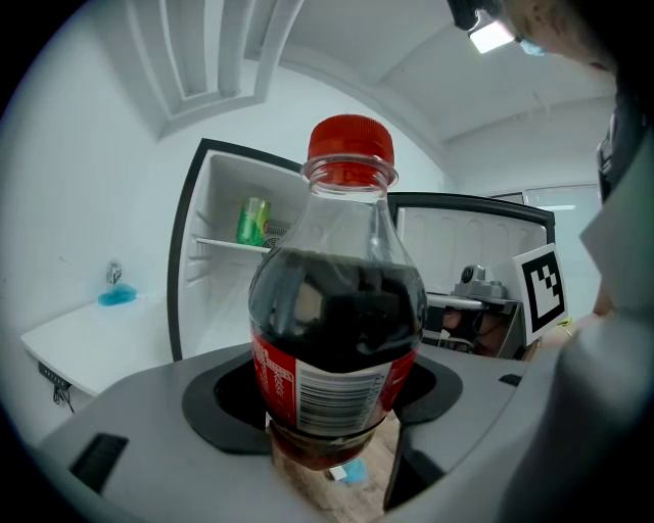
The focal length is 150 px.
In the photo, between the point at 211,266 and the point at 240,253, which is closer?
the point at 211,266

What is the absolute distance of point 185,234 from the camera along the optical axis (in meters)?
0.193

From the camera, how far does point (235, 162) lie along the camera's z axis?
22.8 cm

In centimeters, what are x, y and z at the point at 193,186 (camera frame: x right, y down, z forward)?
(-21.8, -12.6, 19.0)

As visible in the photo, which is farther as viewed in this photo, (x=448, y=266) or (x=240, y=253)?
(x=240, y=253)

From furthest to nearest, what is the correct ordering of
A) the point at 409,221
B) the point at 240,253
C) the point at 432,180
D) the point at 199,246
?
the point at 432,180 → the point at 240,253 → the point at 409,221 → the point at 199,246

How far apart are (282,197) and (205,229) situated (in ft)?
0.660

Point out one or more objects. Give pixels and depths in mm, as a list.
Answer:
- cola bottle (342, 327): 43 mm

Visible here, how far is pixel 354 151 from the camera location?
5.1 centimetres

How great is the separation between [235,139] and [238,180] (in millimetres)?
550

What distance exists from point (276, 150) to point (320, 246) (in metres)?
0.861

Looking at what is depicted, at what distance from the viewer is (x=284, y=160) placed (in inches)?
10.13

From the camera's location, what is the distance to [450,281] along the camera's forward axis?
25.4 cm

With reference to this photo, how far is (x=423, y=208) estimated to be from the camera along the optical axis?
0.288m

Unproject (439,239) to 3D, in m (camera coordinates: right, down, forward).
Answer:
(0.228, -0.048, 0.269)

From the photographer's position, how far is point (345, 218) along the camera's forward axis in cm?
5.7

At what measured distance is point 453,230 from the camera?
0.839 ft

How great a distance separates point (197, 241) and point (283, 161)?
219 mm
